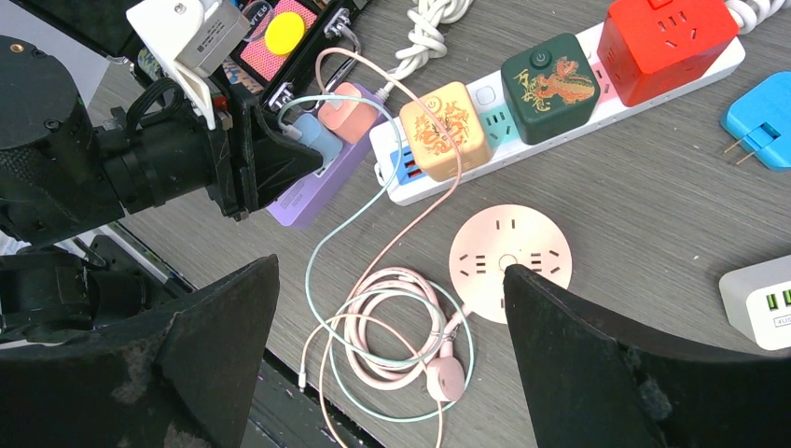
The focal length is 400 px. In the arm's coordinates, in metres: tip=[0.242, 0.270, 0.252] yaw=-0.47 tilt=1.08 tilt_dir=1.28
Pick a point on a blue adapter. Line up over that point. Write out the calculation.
Blue adapter: at (756, 119)
Spot straight below the gripper: (474, 283)
Offset right in the picture ≈ 0.218 m
Offset up in the picture ≈ 0.123 m
Picture right, in the arm's axes = (cos(yaw), sin(yaw)) = (cos(-0.47), sin(-0.47)) = (0.892, -0.453)
Picture up, in the arm's axes = (-sin(yaw), cos(yaw)) = (0.453, 0.892)
Move = offset right · picture right + offset up · picture up = 0.218 · (0.892, -0.453) + 0.123 · (0.453, 0.892) = (0.250, 0.011) m
Target = tip + move = (0.242, 0.270) + (0.250, 0.011) = (0.492, 0.281) m
Length of the move = √(0.250² + 0.011²) = 0.250 m
Lined up before moving (within 0.02 m)? 0.250 ≥ 0.02, so no
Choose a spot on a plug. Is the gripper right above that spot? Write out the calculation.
Plug: at (756, 285)
Spot straight below the gripper: (474, 283)
Offset right in the picture ≈ 0.194 m
Offset up in the picture ≈ -0.002 m
Picture right, in the arm's axes = (cos(yaw), sin(yaw)) = (cos(-0.47), sin(-0.47)) = (0.892, -0.453)
Picture up, in the arm's axes = (-sin(yaw), cos(yaw)) = (0.453, 0.892)
Move = offset right · picture right + offset up · picture up = 0.194 · (0.892, -0.453) + (-0.002) · (0.453, 0.892) = (0.172, -0.090) m
Target = tip + move = (0.242, 0.270) + (0.172, -0.090) = (0.414, 0.180) m
Length of the move = √(0.172² + (-0.090)²) = 0.194 m
Lined up (within 0.02 m)? 0.194 ≥ 0.02, so no
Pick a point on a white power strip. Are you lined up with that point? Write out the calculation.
White power strip: at (410, 189)
Spot straight below the gripper: (474, 283)
Offset right in the picture ≈ -0.054 m
Offset up in the picture ≈ 0.087 m
Picture right, in the arm's axes = (cos(yaw), sin(yaw)) = (cos(-0.47), sin(-0.47)) = (0.892, -0.453)
Picture up, in the arm's axes = (-sin(yaw), cos(yaw)) = (0.453, 0.892)
Move = offset right · picture right + offset up · picture up = -0.054 · (0.892, -0.453) + 0.087 · (0.453, 0.892) = (-0.009, 0.102) m
Target = tip + move = (0.242, 0.270) + (-0.009, 0.102) = (0.233, 0.372) m
Length of the move = √((-0.009)² + 0.102²) = 0.102 m
Lined up (within 0.02 m)? 0.102 ≥ 0.02, so no
